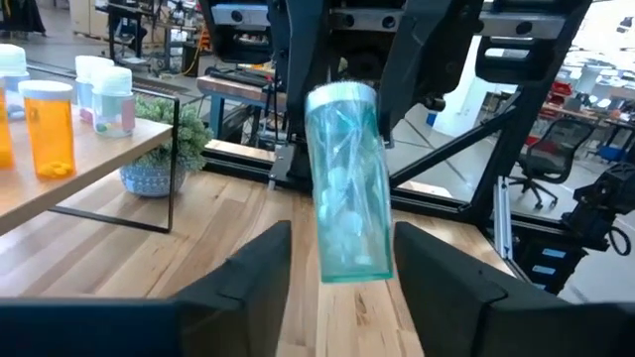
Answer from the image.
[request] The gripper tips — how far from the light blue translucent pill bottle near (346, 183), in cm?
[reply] 1.9
